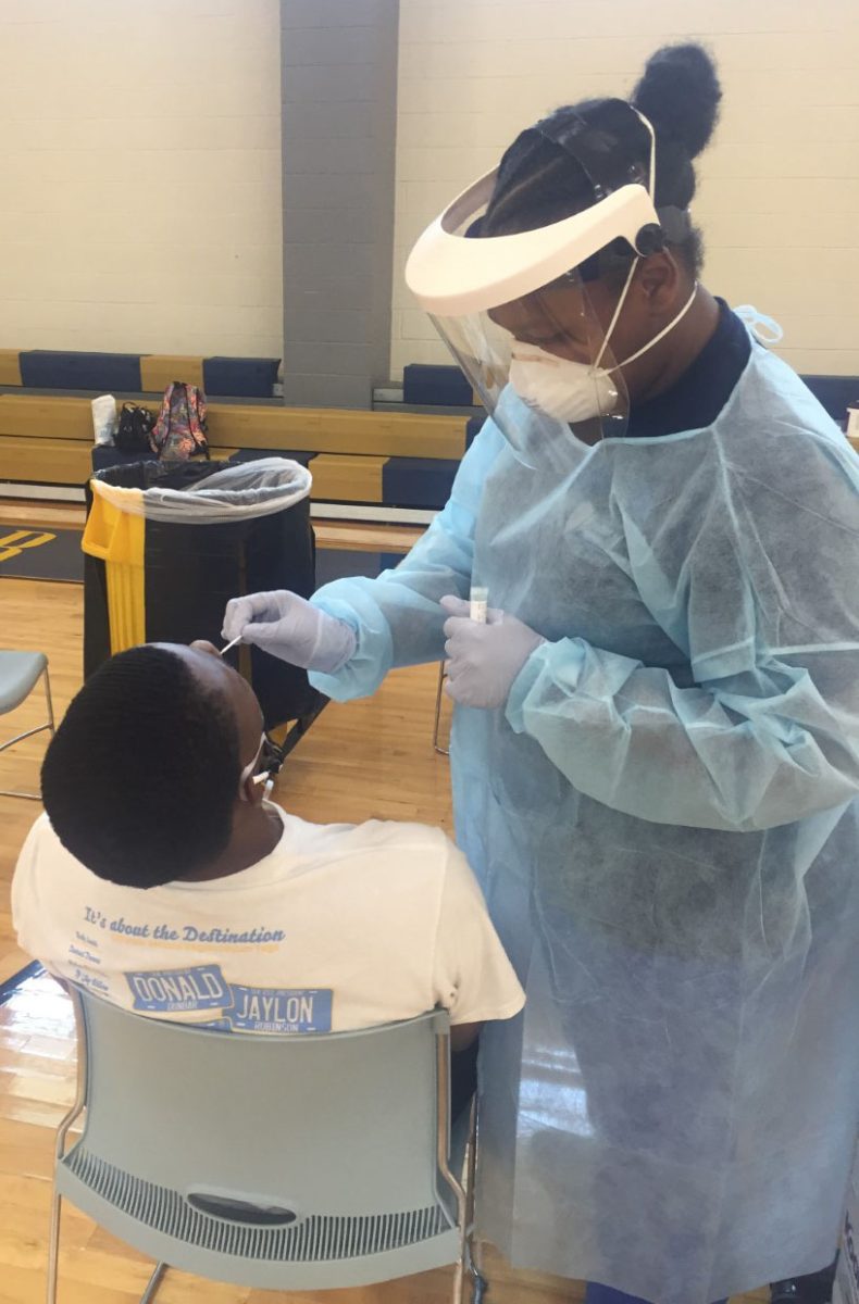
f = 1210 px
Before the grasp: does the black trash can fit within a 20 centimetres grip aperture? Reply YES or NO.
Answer:
NO.
the depth at the light blue latex glove seen at (290, 630)? A rough figure will do.
Answer:
131 centimetres.
Give me the direct distance from the light blue latex glove seen at (290, 630) to the t-shirt sleeve seen at (470, 952). A rough figure will do.
Answer:
42 centimetres.
Is the clear face shield seen at (539, 304) or is the black trash can the farther one from the camera?
Answer:
The black trash can.
How far does the camera sit from the t-shirt sleeve seen at (470, 952)? A rough figure will do.
Answer:
106 centimetres.
